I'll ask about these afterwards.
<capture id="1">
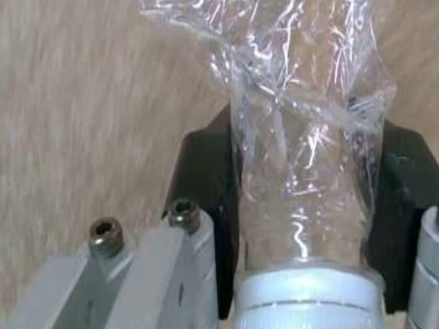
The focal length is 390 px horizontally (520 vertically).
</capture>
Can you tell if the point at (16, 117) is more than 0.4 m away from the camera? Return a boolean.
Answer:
False
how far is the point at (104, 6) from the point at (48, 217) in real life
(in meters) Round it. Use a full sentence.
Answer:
The direct distance between the point at (48, 217) and the point at (104, 6) works out to 0.10 m.
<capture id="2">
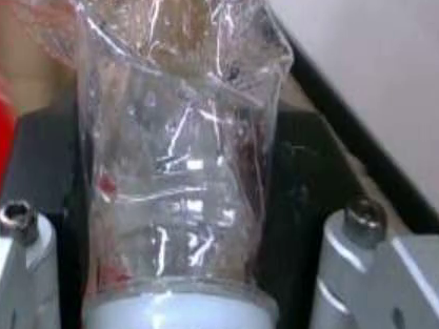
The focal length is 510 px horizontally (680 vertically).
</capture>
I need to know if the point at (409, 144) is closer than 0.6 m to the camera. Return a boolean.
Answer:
False
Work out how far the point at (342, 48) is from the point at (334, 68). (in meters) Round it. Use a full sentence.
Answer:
The straight-line distance between the point at (342, 48) and the point at (334, 68) is 0.04 m.
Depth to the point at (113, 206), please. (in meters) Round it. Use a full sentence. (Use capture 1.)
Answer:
The z-distance from the camera to the point at (113, 206) is 0.21 m.
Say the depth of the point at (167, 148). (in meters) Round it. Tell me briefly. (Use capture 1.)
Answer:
The point at (167, 148) is at a depth of 0.22 m.
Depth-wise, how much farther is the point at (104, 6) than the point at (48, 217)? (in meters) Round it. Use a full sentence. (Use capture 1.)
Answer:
The depth offset of the point at (104, 6) relative to the point at (48, 217) is 0.03 m.
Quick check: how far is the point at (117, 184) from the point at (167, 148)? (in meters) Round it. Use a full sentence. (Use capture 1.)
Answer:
The estimated distance from the point at (167, 148) to the point at (117, 184) is 0.03 m.
